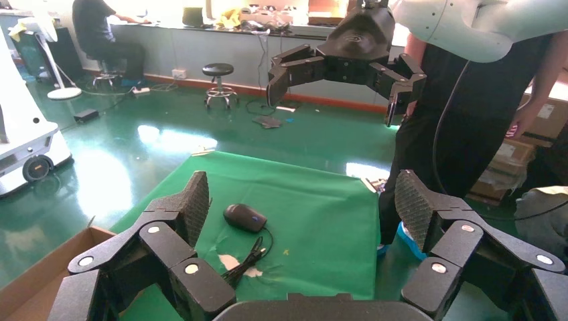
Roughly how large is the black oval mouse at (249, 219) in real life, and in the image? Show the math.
Real size ≈ 10.0 cm
Edges: (225, 209), (264, 225)
Size in pixels = √((264 - 225)² + (225 - 209)²) = 42 px
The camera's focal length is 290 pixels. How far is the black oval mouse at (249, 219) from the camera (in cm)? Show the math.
Distance from the camera = focal length · real size / size in pixels = 290 · 10.0 / 42 = 69.0 cm
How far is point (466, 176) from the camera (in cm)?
86.0
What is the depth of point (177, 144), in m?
2.62
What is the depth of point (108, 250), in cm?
9.7
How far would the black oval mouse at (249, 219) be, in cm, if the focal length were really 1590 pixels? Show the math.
Distance from the camera = focal length · real size / size in pixels = 1590 · 10.0 / 42 = 378.6 cm
